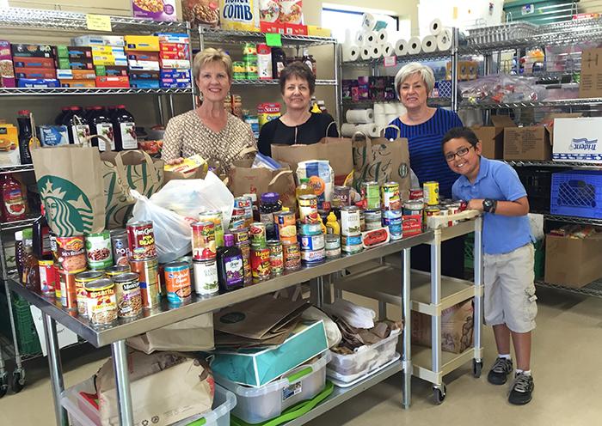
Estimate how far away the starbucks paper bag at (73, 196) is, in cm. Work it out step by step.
Endpoints: (68, 145), (68, 236)
Actual size: about 26.8 cm
Size in the image = 236 - 145 = 91 px
Focal length: about 540 px
Distance from the camera = focal length * actual size / size in the image = 540 * 26.8 / 91 = 159.0 cm
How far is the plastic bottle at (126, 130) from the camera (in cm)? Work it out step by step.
Endpoints: (121, 104), (127, 150)
Actual size: about 28.7 cm
Size in the image = sqrt((127 - 121)^2 + (150 - 104)^2) = 46 px
Distance from the camera = focal length * actual size / size in the image = 540 * 28.7 / 46 = 336.9 cm
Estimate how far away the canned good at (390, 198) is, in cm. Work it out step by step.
Endpoints: (391, 181), (391, 210)
Actual size: about 11.7 cm
Size in the image = 210 - 181 = 29 px
Distance from the camera = focal length * actual size / size in the image = 540 * 11.7 / 29 = 217.9 cm
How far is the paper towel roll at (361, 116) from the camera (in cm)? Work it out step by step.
Endpoints: (345, 116), (373, 116)
Actual size: about 25.9 cm
Size in the image = 373 - 345 = 28 px
Distance from the camera = focal length * actual size / size in the image = 540 * 25.9 / 28 = 499.5 cm
